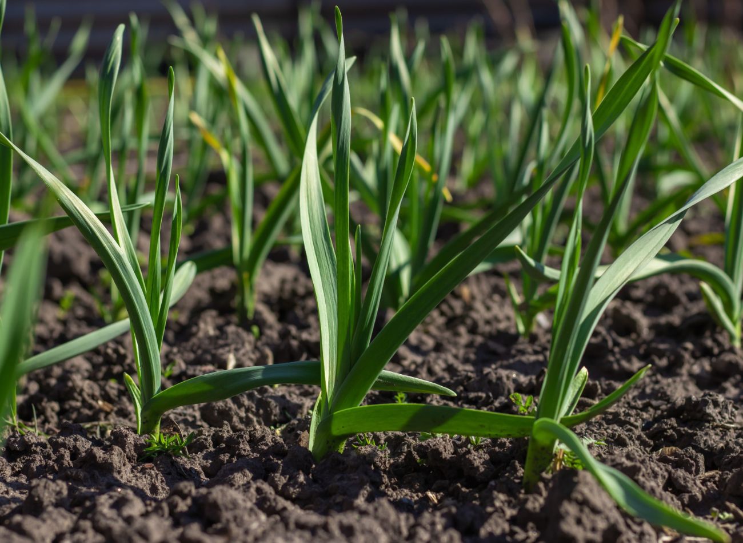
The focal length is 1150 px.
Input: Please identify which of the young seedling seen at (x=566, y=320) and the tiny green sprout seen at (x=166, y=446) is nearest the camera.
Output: the young seedling
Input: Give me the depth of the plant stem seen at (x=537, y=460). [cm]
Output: 56.7 cm
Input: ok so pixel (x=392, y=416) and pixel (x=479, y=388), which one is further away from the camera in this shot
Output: pixel (x=479, y=388)
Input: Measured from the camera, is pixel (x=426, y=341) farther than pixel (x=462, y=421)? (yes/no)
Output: yes
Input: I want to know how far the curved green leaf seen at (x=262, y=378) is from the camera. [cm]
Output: 60.3 cm
